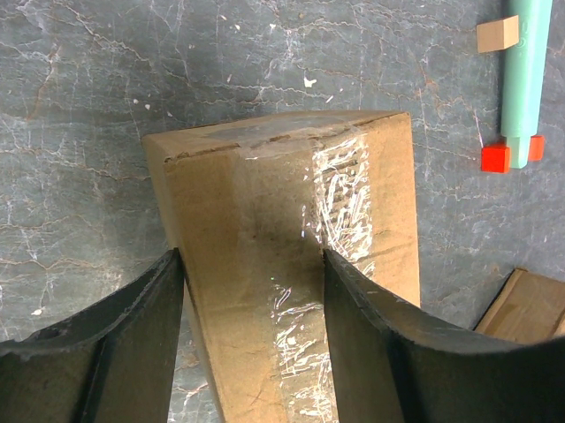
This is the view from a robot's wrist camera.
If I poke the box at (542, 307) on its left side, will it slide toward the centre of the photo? no
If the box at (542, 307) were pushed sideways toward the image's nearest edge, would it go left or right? right
